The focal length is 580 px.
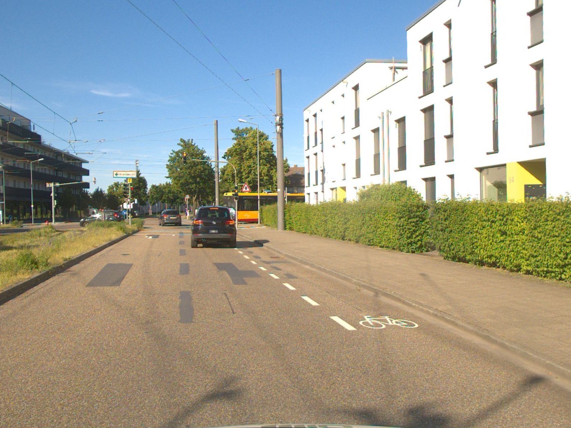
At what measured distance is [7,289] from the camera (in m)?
9.89

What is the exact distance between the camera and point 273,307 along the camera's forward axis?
9.00 m

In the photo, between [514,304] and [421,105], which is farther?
[421,105]

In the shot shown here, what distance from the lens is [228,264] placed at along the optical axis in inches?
630

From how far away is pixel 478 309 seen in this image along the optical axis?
8.23 metres

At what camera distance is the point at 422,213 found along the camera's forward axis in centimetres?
1746

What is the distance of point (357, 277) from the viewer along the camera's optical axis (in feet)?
40.0

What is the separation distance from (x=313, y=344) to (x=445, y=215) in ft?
31.0

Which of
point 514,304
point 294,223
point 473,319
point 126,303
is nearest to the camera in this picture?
point 473,319

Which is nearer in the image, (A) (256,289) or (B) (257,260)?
(A) (256,289)

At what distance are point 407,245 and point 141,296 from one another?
391 inches

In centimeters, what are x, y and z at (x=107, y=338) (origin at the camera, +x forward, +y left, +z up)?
(677, 209, -140)

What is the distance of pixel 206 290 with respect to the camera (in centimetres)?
1082

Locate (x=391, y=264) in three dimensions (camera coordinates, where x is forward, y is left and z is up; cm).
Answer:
(1423, -261, -118)

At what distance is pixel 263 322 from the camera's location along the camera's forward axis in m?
7.85

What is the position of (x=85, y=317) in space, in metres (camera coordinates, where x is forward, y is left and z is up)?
(8.03, 2.80, -1.38)

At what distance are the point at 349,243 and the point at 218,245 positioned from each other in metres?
5.60

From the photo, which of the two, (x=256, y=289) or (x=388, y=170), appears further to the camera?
(x=388, y=170)

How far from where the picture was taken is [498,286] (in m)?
10.1

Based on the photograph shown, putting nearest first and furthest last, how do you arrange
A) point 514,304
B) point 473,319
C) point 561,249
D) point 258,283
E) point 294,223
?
point 473,319 < point 514,304 < point 561,249 < point 258,283 < point 294,223

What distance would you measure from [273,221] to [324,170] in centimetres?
518

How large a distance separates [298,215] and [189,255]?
49.9 feet

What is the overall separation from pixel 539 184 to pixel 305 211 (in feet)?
49.1
